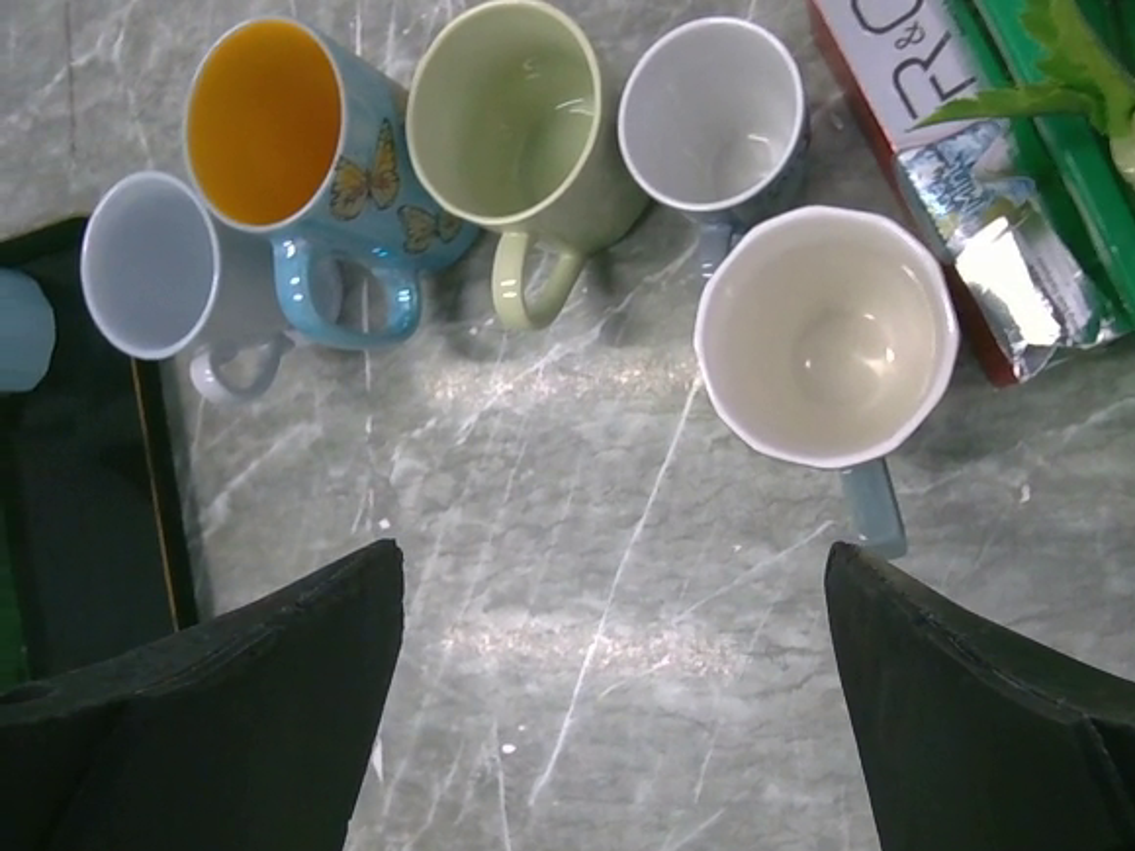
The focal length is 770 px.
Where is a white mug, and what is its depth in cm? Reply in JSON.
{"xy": [828, 337], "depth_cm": 34.2}
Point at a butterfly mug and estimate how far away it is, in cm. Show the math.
Location: (294, 126)
Endpoints: (251, 230), (402, 125)
Size in the image = sqrt((402 - 251)^2 + (230 - 125)^2) = 184 px
True size ≈ 7.5 cm
Depth = focal length * true size / size in the image = 770 * 7.5 / 184 = 31.4 cm
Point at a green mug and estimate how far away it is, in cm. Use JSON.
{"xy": [511, 128], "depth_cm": 36.2}
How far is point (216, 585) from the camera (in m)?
0.476
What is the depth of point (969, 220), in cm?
29.2
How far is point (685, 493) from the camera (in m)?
0.377
